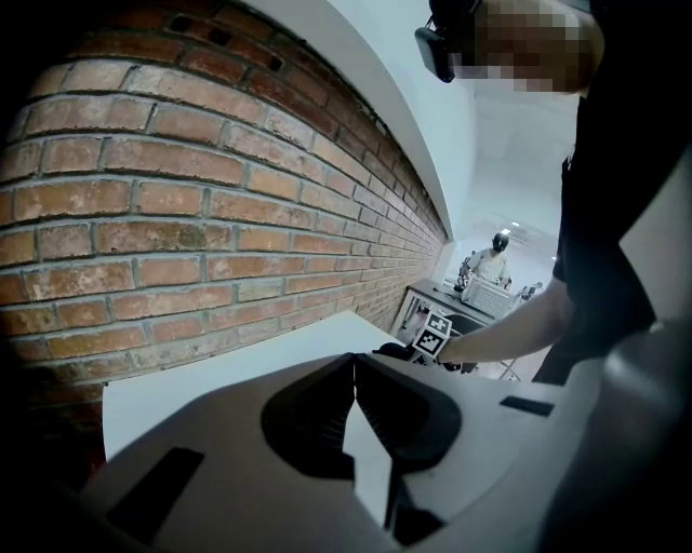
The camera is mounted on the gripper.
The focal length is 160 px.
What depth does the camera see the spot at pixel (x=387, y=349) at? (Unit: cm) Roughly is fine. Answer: approximately 45 centimetres
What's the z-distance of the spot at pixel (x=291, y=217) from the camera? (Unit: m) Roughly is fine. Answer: approximately 0.35 metres
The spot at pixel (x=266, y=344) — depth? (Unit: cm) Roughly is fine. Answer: approximately 40 centimetres
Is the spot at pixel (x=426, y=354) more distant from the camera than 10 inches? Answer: yes
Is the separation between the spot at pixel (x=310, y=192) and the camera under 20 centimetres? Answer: no
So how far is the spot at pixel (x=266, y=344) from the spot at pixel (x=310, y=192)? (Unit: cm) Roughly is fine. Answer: approximately 41 centimetres
